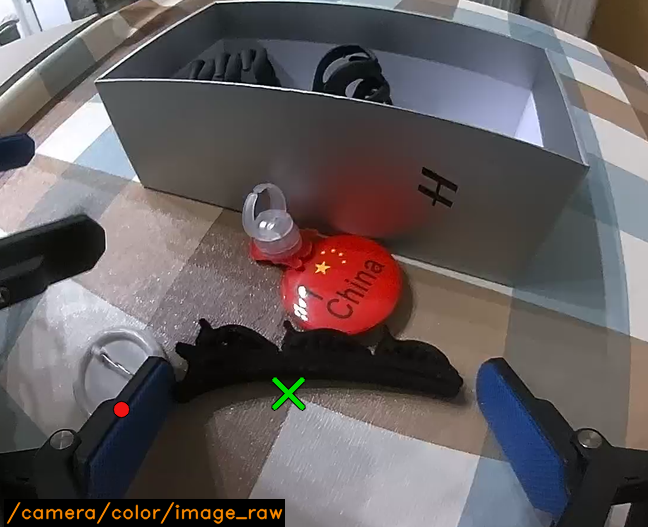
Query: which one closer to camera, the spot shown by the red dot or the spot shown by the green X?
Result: the spot shown by the red dot
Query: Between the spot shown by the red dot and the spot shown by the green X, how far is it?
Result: 2.2 inches
